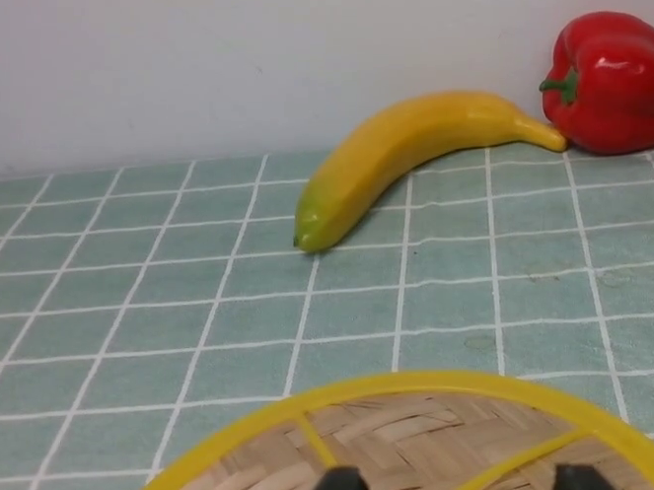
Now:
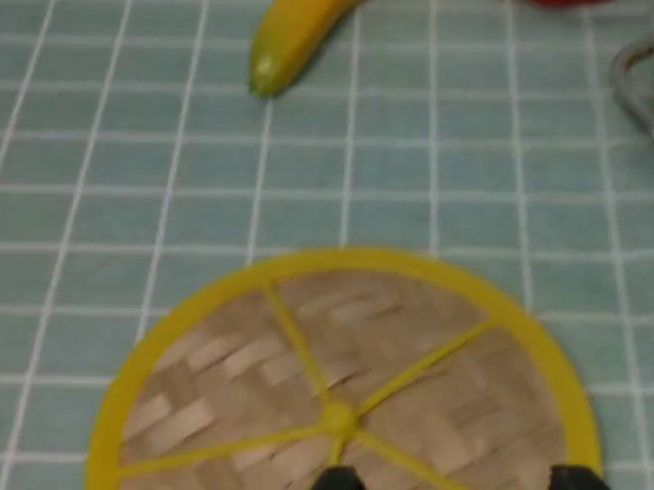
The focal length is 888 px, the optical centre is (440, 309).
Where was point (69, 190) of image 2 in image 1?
[89, 358]
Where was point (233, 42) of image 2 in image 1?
[282, 216]
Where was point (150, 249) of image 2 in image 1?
[169, 407]
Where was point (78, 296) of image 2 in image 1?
[78, 461]
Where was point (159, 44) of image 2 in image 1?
[202, 226]
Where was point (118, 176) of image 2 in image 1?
[144, 340]
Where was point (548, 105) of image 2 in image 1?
[621, 233]
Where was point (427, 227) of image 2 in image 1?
[493, 354]
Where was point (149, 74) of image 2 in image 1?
[189, 250]
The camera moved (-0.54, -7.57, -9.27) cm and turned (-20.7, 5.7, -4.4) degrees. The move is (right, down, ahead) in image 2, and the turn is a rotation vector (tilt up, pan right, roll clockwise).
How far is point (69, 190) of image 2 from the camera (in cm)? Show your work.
In image 1: (89, 358)
Lens distortion: small
Without the rotation = (89, 358) rotated by (20.7, -5.7, 4.4) degrees = (-31, -12)
Parallax in y = -12 - 190 = -202 px
Pixels from centre = -12 - 309 = -321 px
Depth = (focal length * move down - pixels from centre * move ahead) / parallax = (888 * (-7.57) - (-321) * (-9.27)) / (-202) = (-6722.16 - 2975.67) / (-202) = -9697.83 / (-202) = 48.0 cm
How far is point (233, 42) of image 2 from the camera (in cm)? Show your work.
In image 1: (282, 216)
Lens distortion: small
Without the rotation = (282, 216) rotated by (20.7, -5.7, 4.4) degrees = (186, -162)
Parallax in y = -162 - 42 = -204 px
Pixels from centre = -162 - 309 = -471 px
Depth = (focal length * move down - pixels from centre * move ahead) / parallax = (888 * (-7.57) - (-471) * (-9.27)) / (-204) = (-6722.16 - 4366.17) / (-204) = -11088.33 / (-204) = 54.4 cm
